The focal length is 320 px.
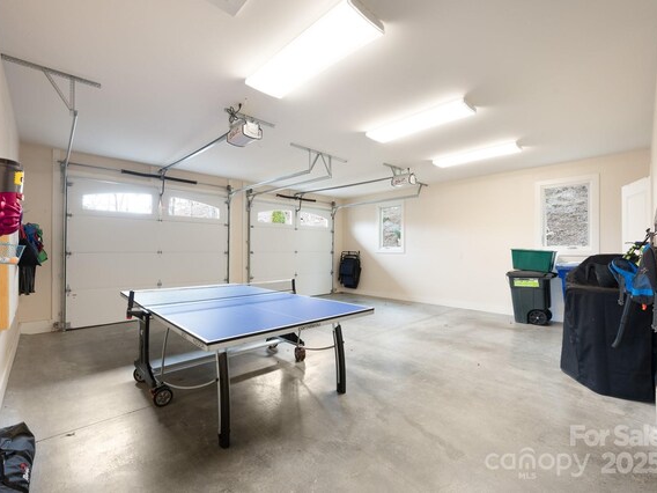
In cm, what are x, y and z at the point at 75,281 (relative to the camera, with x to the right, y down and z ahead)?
(-401, 56, 493)

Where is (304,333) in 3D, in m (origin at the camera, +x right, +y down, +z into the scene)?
(-0.37, 1.33, 4.87)

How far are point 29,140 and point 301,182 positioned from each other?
4388mm

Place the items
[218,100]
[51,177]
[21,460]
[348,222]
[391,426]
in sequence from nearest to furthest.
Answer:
1. [21,460]
2. [391,426]
3. [218,100]
4. [51,177]
5. [348,222]

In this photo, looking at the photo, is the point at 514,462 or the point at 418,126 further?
the point at 418,126

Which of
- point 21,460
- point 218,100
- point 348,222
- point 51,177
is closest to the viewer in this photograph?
point 21,460

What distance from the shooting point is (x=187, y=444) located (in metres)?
2.14

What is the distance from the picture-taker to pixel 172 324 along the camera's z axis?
2306mm

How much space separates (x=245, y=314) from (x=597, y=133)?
4918 mm

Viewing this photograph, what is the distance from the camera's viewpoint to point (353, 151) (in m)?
4.89

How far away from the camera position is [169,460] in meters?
1.99

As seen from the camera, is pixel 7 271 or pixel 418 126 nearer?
pixel 7 271

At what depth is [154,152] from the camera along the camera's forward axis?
4926 mm

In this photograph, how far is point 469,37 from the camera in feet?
7.64

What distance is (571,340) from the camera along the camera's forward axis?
329 centimetres

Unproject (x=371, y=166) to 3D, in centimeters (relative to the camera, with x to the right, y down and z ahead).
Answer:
(77, -145, 580)

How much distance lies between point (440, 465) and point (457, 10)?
287cm

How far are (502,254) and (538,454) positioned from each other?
192 inches

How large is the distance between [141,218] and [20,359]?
2729mm

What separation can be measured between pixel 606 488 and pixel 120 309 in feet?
20.3

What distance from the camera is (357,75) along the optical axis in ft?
9.11

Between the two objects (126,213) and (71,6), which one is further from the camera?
(126,213)

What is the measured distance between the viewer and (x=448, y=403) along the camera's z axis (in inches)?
109
